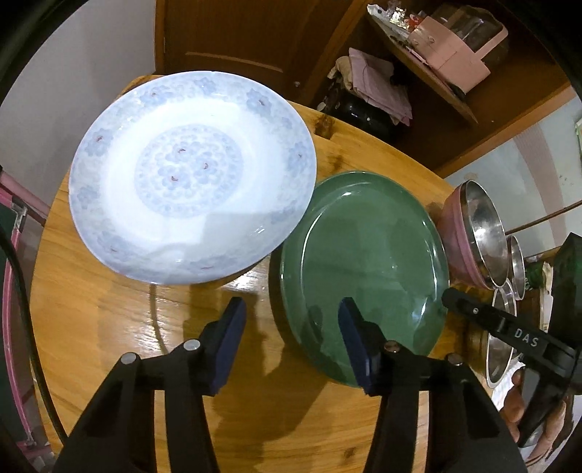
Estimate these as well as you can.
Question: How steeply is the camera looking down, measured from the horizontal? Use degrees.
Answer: 65

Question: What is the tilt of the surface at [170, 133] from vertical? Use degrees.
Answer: 87

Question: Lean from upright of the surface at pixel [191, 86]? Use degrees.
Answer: 51

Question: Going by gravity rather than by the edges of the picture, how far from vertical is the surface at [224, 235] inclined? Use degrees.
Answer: 62

